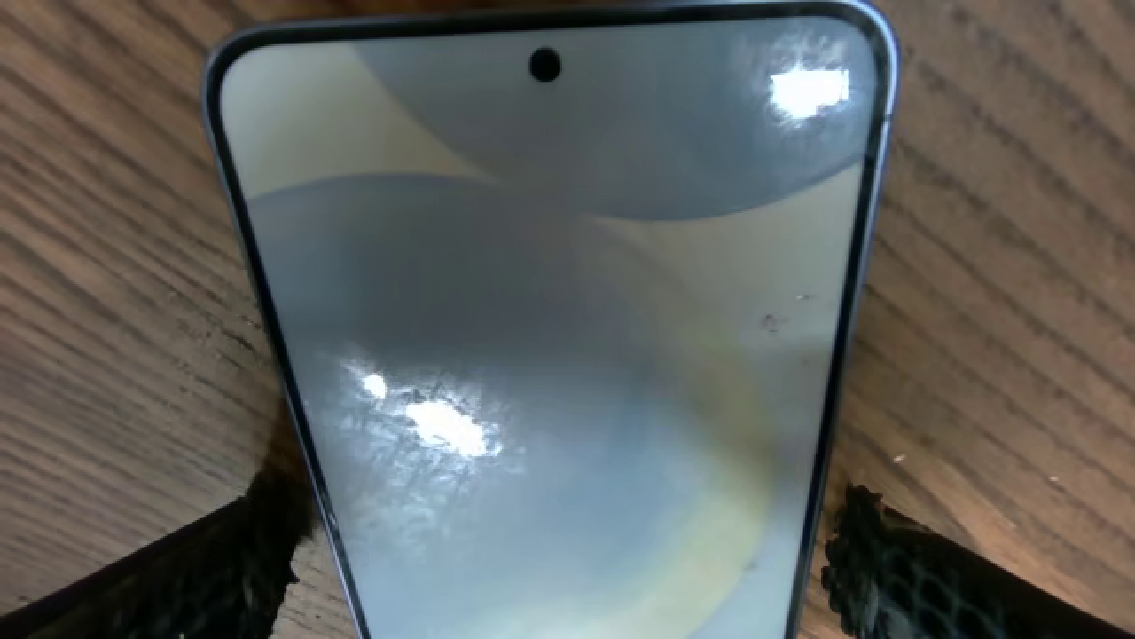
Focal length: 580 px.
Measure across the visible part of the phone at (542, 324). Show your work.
Actual span ≈ 7.6 cm
Endpoints: (268, 331), (852, 317)
Span in the image = √((852 − 268)² + (331 − 317)²) = 584 px
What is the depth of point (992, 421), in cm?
9.4
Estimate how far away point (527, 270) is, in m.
0.071
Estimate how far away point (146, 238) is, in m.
0.077
